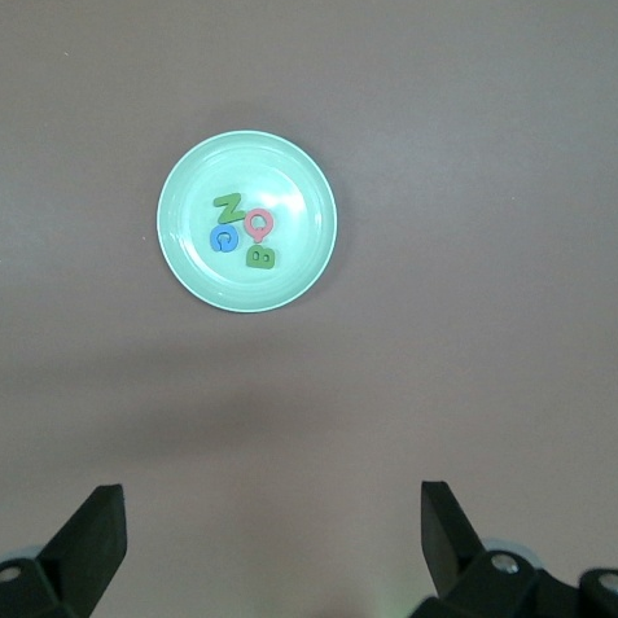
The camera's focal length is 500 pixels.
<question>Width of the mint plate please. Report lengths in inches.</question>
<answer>7.8 in</answer>
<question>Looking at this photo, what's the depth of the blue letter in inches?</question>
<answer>22.6 in</answer>
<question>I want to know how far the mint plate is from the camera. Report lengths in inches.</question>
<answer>22.6 in</answer>
